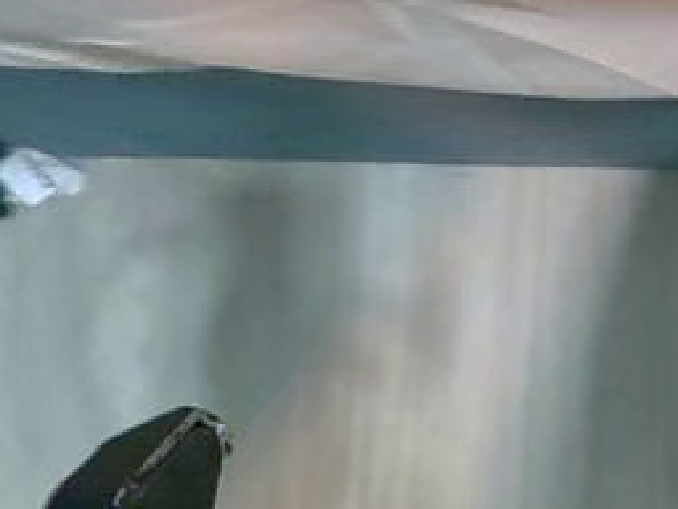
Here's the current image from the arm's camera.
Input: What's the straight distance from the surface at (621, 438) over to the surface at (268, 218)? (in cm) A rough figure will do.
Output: approx. 19 centimeters
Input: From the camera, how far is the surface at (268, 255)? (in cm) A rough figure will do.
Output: approx. 53 centimeters
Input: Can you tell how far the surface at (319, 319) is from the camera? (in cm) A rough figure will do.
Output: approx. 52 centimeters
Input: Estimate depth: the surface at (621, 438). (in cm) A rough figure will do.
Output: approx. 47 centimeters
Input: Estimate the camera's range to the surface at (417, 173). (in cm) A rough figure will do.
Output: approx. 50 centimeters
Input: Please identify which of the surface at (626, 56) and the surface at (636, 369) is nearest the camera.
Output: the surface at (626, 56)
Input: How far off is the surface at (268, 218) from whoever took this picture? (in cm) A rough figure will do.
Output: approx. 53 centimeters
